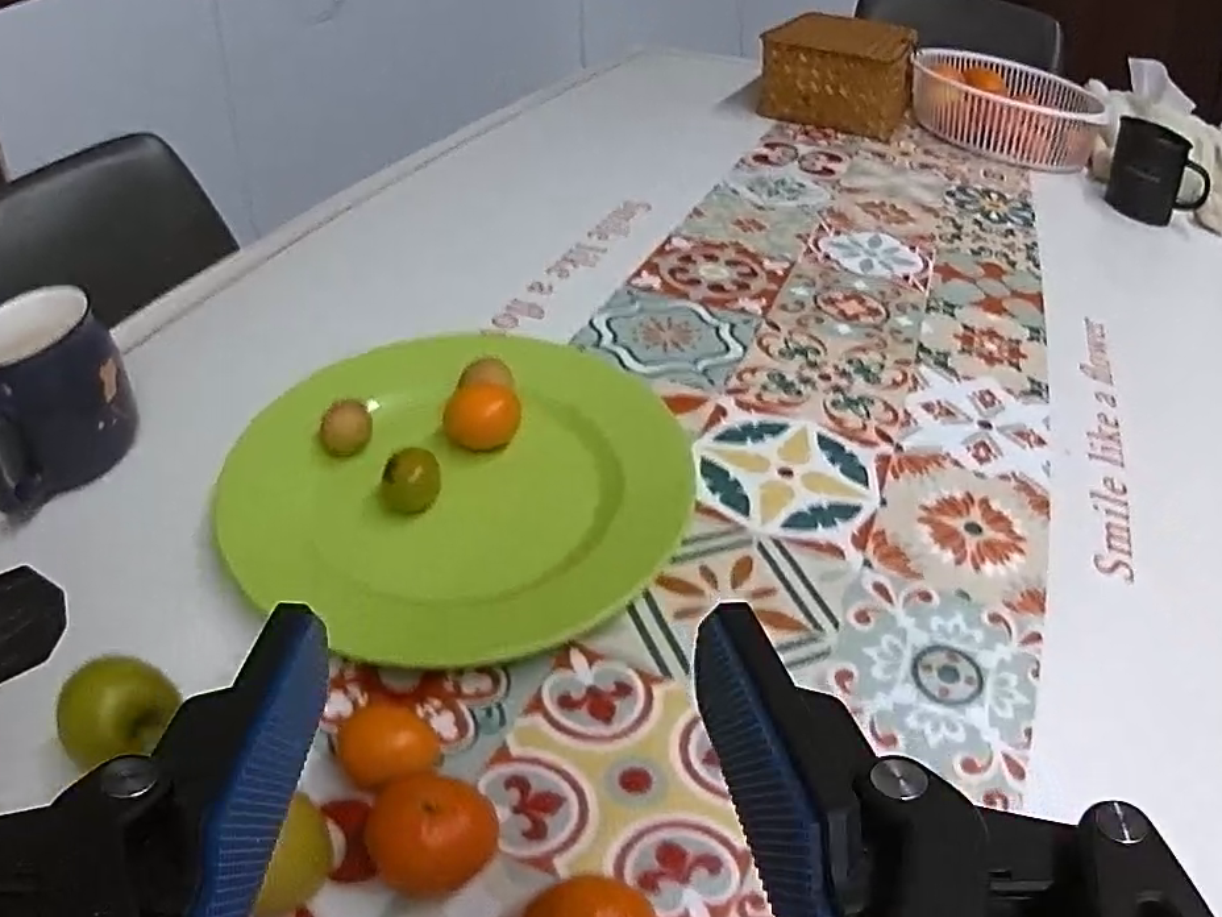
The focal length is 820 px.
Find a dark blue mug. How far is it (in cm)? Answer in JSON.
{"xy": [46, 398], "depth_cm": 36.2}
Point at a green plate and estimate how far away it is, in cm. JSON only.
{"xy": [566, 550], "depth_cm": 34.3}
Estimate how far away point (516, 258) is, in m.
0.58
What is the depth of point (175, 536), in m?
0.37
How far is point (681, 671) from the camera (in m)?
0.30
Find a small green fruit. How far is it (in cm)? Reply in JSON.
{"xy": [411, 480], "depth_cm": 35.5}
